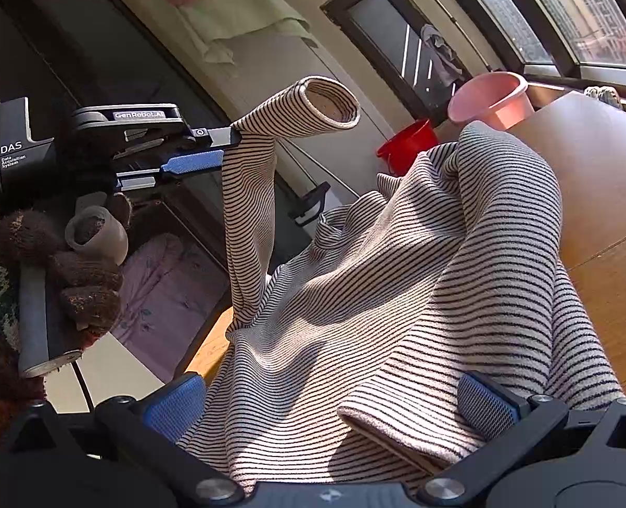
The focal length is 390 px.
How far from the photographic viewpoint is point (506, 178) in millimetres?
192

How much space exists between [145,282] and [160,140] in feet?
5.67

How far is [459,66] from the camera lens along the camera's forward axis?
1870 mm

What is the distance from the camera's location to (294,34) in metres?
1.71

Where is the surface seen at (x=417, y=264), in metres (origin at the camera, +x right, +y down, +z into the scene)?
(0.070, 0.007, 0.253)

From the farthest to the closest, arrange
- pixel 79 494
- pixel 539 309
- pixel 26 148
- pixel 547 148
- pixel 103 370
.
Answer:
pixel 103 370
pixel 547 148
pixel 26 148
pixel 539 309
pixel 79 494

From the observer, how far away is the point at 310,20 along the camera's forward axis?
6.335 feet

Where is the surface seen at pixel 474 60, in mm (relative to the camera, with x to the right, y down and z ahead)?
(876, -1097, 1828)

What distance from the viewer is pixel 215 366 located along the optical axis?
432mm

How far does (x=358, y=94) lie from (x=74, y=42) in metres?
1.55

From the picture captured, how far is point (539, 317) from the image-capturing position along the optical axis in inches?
5.43

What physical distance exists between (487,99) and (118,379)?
1.92 metres

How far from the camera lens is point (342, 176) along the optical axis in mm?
2216

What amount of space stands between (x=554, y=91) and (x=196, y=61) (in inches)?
76.64

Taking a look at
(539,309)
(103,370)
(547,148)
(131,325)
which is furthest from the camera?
(131,325)

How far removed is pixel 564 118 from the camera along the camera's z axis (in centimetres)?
28.8

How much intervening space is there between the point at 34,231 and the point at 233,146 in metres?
0.17

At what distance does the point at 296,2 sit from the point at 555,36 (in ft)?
4.65

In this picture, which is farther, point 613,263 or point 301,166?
point 301,166

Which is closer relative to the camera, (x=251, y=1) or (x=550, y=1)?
(x=550, y=1)

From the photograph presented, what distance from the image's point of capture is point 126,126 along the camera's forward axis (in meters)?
0.20

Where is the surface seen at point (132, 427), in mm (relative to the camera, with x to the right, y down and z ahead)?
(-40, 37, 72)

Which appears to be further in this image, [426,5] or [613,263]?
[426,5]
